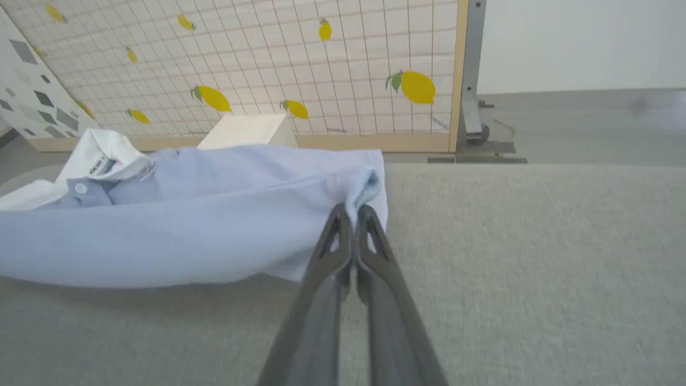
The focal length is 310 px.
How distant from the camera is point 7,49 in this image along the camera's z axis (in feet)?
3.083

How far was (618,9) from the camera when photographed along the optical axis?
26.43 inches

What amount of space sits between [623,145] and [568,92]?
7.79 inches

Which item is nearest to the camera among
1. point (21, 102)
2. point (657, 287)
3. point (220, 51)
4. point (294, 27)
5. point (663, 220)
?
point (657, 287)

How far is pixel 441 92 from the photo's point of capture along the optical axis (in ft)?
2.426

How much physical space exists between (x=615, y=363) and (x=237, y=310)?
0.235 metres

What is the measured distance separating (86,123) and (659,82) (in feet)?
6.130

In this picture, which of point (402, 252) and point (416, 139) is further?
point (416, 139)

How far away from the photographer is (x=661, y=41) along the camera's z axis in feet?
2.286

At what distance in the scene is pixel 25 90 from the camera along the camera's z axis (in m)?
1.083

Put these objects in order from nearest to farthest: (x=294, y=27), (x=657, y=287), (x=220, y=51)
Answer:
1. (x=657, y=287)
2. (x=294, y=27)
3. (x=220, y=51)

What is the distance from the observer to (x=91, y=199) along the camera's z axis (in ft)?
1.026

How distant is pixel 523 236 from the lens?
0.768ft

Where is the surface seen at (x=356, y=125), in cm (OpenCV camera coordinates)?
(4.1, -19.1, 86.7)

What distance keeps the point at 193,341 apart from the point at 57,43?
1.168 m

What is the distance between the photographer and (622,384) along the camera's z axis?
157mm

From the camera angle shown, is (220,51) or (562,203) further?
(220,51)

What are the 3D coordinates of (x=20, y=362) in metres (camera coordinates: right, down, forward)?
(-0.250, 0.132, 0.225)

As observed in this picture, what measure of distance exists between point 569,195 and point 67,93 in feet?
4.776

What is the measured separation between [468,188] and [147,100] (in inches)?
42.13

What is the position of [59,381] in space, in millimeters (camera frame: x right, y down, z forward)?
(-201, 134, 209)

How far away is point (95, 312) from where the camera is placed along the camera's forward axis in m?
0.245

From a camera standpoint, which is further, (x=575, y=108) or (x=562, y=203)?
(x=575, y=108)
